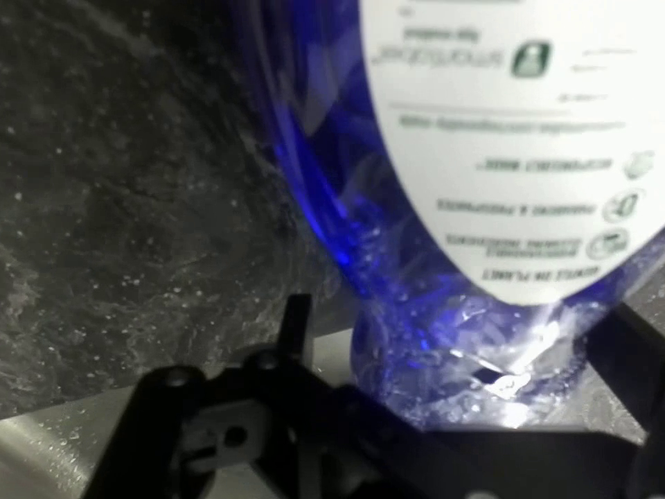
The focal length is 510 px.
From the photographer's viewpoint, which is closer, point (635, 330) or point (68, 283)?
point (635, 330)

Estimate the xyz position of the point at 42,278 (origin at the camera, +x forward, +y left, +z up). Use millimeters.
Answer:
(169, 93, -9)

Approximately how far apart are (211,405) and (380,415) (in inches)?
1.53

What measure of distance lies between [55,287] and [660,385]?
0.590ft

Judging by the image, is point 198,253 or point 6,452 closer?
point 198,253

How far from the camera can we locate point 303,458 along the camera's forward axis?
3.82 inches

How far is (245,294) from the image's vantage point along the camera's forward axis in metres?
0.187

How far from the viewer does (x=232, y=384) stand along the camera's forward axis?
0.115 m

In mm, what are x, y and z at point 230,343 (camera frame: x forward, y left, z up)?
(204, 40, -37)

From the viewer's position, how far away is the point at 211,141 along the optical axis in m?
0.145

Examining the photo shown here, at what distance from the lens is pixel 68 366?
20.0 cm

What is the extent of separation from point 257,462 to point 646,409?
0.320 ft

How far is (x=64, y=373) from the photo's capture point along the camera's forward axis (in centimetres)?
20.2

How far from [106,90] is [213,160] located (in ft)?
0.104

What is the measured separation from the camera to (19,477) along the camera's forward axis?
438mm

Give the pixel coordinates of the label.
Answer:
(541, 145)

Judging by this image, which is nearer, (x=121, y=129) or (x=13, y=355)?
(x=121, y=129)

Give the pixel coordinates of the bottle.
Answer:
[422,326]

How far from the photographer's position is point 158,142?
0.143 meters
